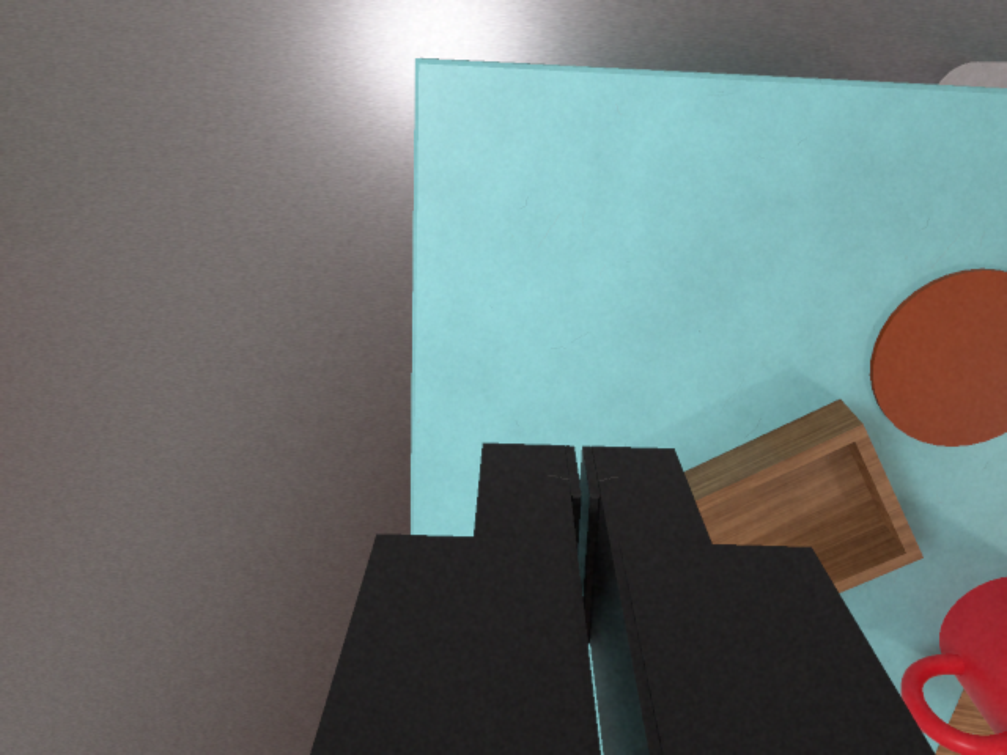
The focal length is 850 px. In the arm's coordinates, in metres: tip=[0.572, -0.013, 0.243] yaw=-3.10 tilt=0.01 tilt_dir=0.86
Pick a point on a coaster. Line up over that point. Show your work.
Coaster: at (946, 360)
Going straight down, the gripper lands at: (543, 206)
Gap right in the picture ≈ 0.186 m
Gap up in the picture ≈ -0.065 m
Picture right, in the arm's axes = (cos(yaw), sin(yaw)) = (cos(-3.10), sin(-3.10)) = (-0.999, -0.042)
Picture up, in the arm's axes = (-sin(yaw), cos(yaw)) = (0.042, -0.999)
Move = gap right × picture right + gap up × picture up = 0.186 × (-0.999, -0.042) + (-0.065) × (0.042, -0.999) = (-0.189, 0.057) m
Target = tip + move = (0.572, -0.013) + (-0.189, 0.057) = (0.383, 0.044) m
Length of the move = √((-0.189)² + 0.057²) = 0.197 m
Already lined up (within 0.02 m)? 0.197 ≥ 0.02, so no
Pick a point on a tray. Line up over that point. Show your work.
Tray: at (809, 497)
Going straight down, the gripper lands at: (543, 206)
Gap right in the picture ≈ 0.136 m
Gap up in the picture ≈ -0.139 m
Picture right, in the arm's axes = (cos(yaw), sin(yaw)) = (cos(-3.10), sin(-3.10)) = (-0.999, -0.042)
Picture up, in the arm's axes = (-sin(yaw), cos(yaw)) = (0.042, -0.999)
Move = gap right × picture right + gap up × picture up = 0.136 × (-0.999, -0.042) + (-0.139) × (0.042, -0.999) = (-0.142, 0.133) m
Target = tip + move = (0.572, -0.013) + (-0.142, 0.133) = (0.430, 0.120) m
Length of the move = √((-0.142)² + 0.133²) = 0.195 m
Already lined up (within 0.02 m)? 0.195 ≥ 0.02, so no
